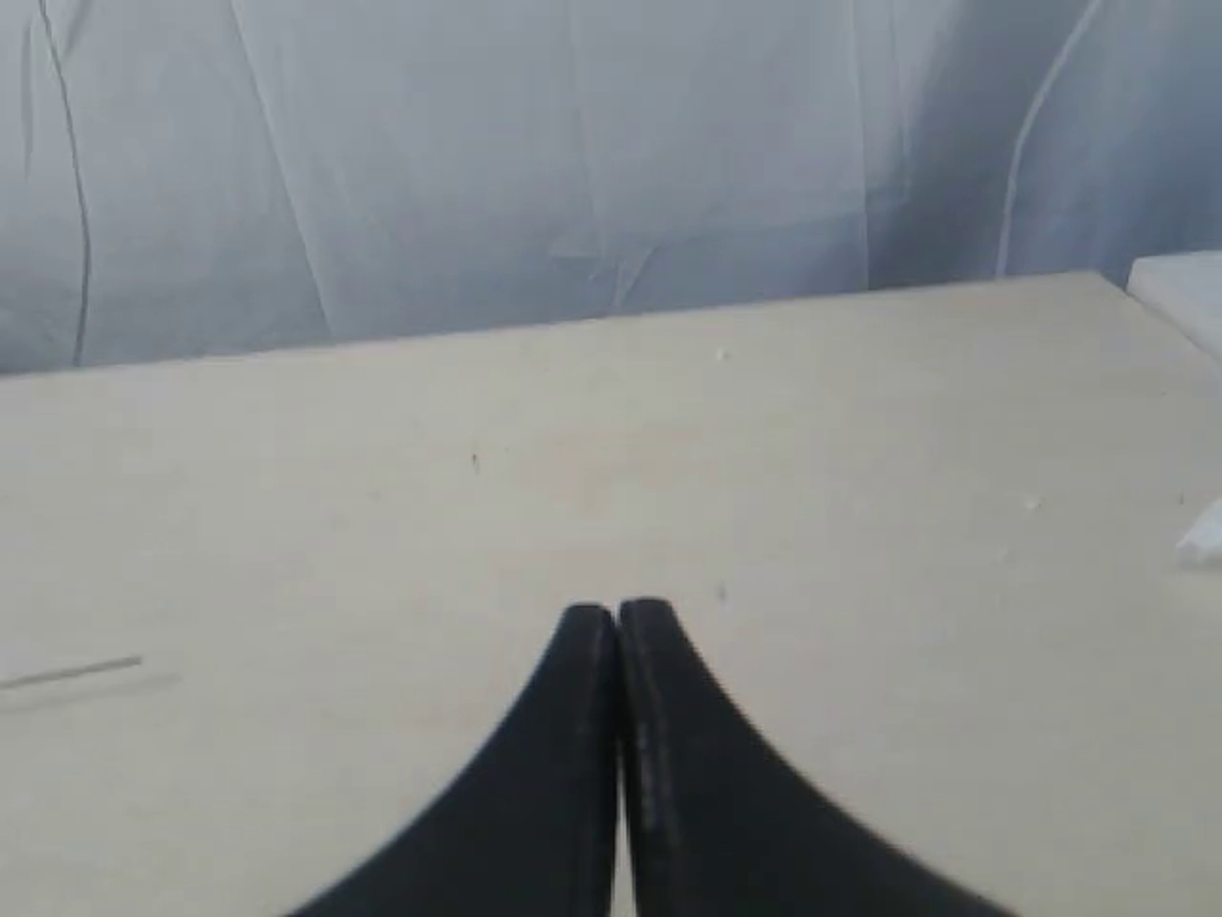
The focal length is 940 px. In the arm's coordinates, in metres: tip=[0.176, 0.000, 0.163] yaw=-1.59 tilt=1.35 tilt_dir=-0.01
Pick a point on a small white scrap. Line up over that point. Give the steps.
Small white scrap: pixel (1198, 549)
Spot straight below the gripper: below the picture
Gap right in the picture ≈ 0.250 m
Gap up in the picture ≈ 0.232 m
Picture right, in the arm's axes = (cos(yaw), sin(yaw)) = (cos(-1.59), sin(-1.59)) = (-0.019, -1.000)
Picture up, in the arm's axes = (-sin(yaw), cos(yaw)) = (1.000, -0.019)
Move = gap right · picture right + gap up · picture up = 0.250 · (-0.019, -1.000) + 0.232 · (1.000, -0.019) = (0.227, -0.254) m
Target = tip + move = (0.176, 0.000) + (0.227, -0.254) = (0.403, -0.254) m
Length of the move = √(0.227² + (-0.254)²) = 0.341 m
Lined up before moving (within 0.02 m)? 0.341 ≥ 0.02, so no
